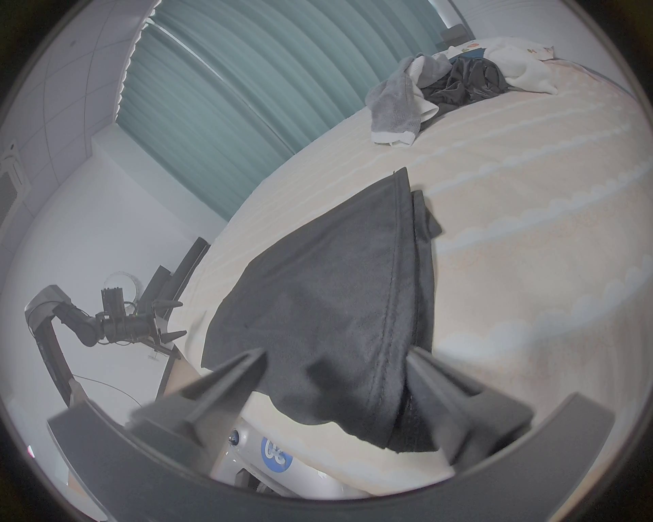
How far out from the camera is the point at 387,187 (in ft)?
0.56

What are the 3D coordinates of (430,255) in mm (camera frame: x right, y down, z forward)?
(78, -5, 121)

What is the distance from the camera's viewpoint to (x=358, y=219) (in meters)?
0.17

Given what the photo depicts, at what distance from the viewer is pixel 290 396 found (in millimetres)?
115

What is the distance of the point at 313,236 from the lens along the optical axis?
21.1 centimetres

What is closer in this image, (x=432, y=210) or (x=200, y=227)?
(x=432, y=210)

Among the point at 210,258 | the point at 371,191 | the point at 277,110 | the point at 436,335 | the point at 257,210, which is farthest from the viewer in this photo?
the point at 277,110

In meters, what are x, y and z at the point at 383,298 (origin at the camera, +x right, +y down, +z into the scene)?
(0.039, 0.026, 0.116)

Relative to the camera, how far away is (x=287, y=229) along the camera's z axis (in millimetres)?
342

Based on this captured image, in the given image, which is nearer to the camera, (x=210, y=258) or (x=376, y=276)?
(x=376, y=276)

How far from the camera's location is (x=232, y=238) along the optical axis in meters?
0.69

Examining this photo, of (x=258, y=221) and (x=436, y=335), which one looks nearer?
(x=436, y=335)

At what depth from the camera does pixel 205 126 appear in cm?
133.7

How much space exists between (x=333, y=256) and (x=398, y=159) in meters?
0.20

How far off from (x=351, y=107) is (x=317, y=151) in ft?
2.96

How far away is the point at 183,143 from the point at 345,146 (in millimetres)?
2295

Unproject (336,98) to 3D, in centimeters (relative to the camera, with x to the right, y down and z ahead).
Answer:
(7.9, -130.0, 109.4)

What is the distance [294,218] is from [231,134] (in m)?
1.84

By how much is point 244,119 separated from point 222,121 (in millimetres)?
260

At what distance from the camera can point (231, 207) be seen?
7.411ft

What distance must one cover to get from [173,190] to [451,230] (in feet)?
9.76

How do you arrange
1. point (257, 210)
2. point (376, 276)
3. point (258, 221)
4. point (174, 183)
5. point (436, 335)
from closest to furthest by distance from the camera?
1. point (436, 335)
2. point (376, 276)
3. point (258, 221)
4. point (257, 210)
5. point (174, 183)

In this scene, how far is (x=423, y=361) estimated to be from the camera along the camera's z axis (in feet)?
0.23
